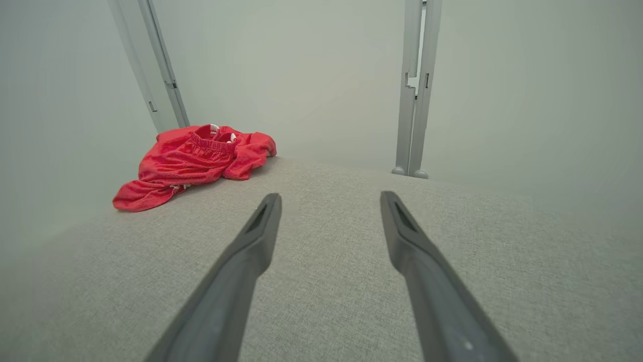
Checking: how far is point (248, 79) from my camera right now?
88.4cm
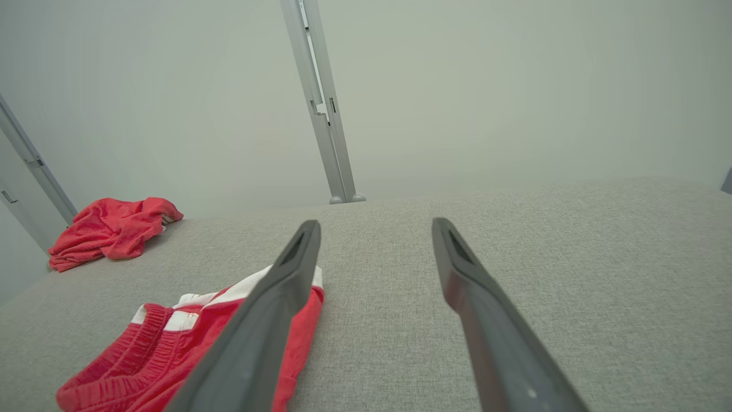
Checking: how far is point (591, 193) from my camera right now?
37.3cm
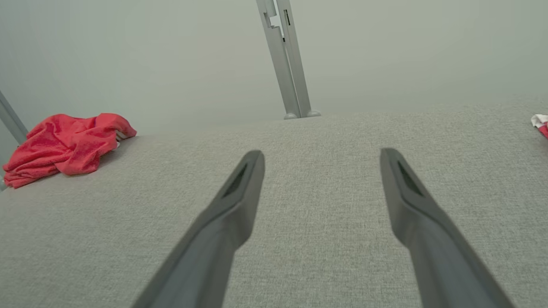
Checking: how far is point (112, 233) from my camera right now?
33.2cm
